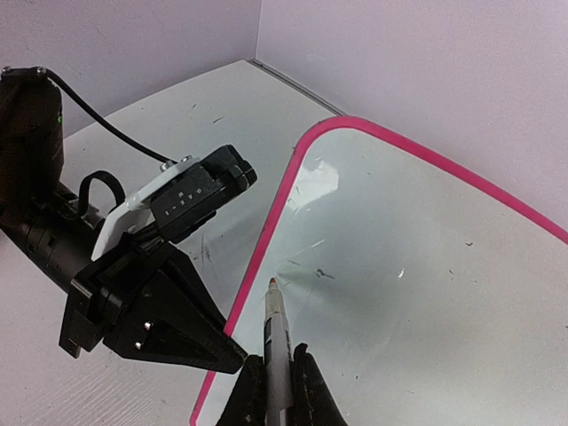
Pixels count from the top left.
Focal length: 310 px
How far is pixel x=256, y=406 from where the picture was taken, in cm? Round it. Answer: 6 centimetres
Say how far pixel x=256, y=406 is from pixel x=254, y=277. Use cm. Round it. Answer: 10 centimetres
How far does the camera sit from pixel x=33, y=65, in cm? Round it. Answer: 34 centimetres
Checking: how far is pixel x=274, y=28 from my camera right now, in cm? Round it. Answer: 61 centimetres
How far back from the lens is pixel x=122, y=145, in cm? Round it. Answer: 45 centimetres
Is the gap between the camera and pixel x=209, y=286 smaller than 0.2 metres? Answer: no
